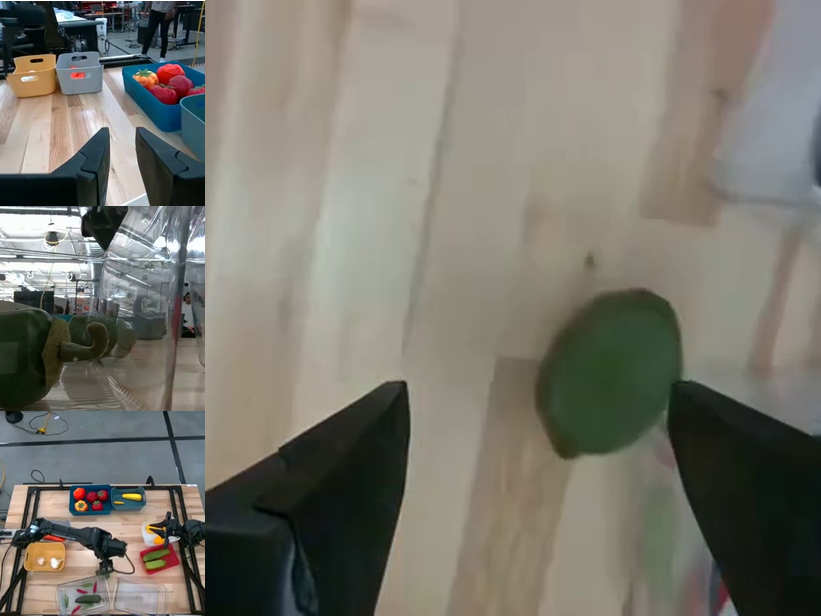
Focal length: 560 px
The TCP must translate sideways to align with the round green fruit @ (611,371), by 0.038 m to the right.
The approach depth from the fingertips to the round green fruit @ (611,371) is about 0.103 m.
